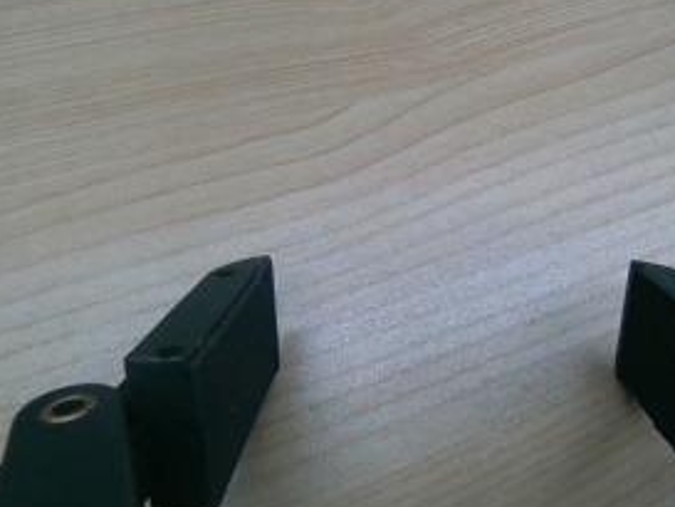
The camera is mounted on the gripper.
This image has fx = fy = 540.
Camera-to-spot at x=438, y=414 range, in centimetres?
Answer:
10.8 centimeters
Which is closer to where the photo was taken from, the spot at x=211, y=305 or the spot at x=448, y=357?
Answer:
the spot at x=211, y=305
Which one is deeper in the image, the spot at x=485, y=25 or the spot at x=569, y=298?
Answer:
the spot at x=485, y=25
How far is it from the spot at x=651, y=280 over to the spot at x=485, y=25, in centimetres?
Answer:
10.9 centimeters
